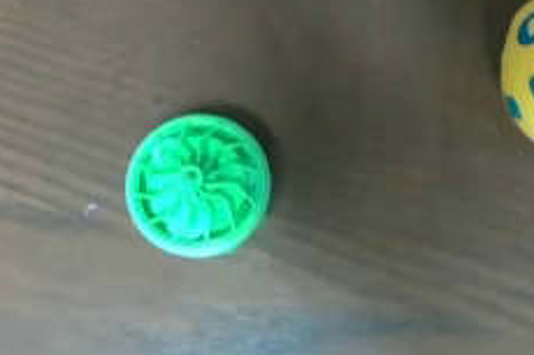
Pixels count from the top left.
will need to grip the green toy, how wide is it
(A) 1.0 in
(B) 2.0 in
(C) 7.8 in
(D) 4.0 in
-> (B) 2.0 in
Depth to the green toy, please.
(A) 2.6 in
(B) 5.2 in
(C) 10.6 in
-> (C) 10.6 in
